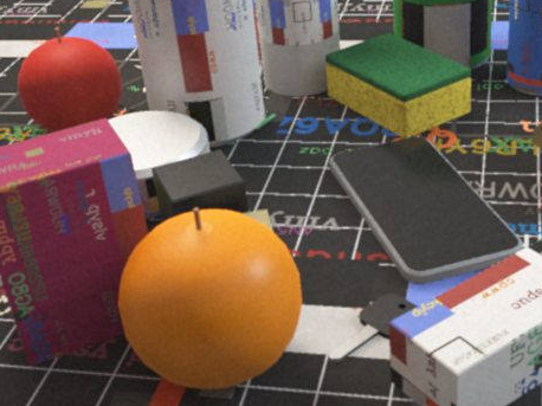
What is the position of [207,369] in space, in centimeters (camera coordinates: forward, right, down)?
(39.2, -2.7, 7.1)

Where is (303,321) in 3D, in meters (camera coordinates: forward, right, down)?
(0.462, 0.016, 0.060)

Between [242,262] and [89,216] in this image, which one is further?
[89,216]

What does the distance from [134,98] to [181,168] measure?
7.89 inches

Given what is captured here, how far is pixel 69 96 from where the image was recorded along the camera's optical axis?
0.623 m

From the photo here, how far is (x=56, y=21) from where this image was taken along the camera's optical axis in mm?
868

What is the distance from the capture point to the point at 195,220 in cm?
39.9

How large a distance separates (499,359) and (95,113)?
0.360 m

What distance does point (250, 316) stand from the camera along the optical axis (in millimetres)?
386

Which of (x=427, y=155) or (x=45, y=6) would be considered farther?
(x=45, y=6)

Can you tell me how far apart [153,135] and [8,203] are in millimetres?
176

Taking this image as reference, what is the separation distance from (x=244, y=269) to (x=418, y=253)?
0.435ft

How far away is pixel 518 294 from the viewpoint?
40.5 centimetres

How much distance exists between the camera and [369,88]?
62.2 cm

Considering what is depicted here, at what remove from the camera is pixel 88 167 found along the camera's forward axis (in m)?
0.416

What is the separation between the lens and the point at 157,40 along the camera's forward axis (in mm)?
587

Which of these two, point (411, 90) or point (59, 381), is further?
point (411, 90)

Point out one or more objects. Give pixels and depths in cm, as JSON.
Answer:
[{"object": "phone", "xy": [423, 210], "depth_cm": 52.1}, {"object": "jar", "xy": [197, 24], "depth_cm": 57.5}, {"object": "sponge", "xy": [399, 84], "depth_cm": 60.4}, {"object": "box", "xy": [60, 232], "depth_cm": 42.6}]
